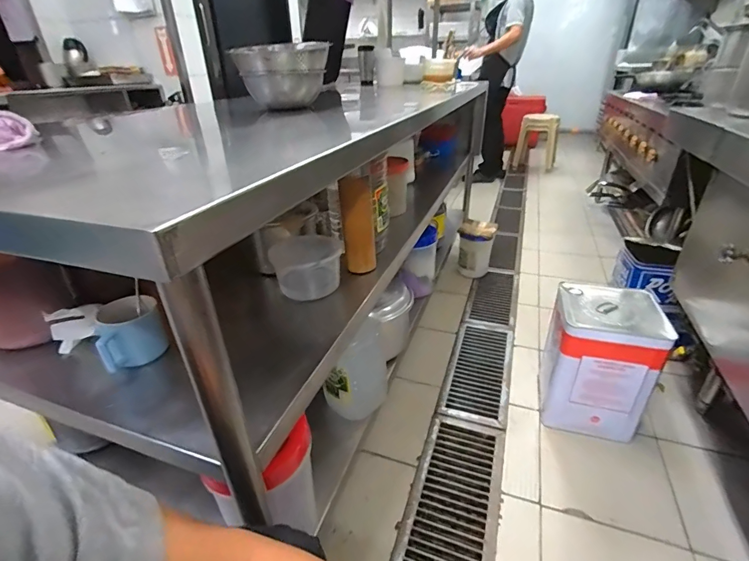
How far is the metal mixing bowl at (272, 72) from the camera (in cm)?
90.1
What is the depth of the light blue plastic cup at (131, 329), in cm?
61.7
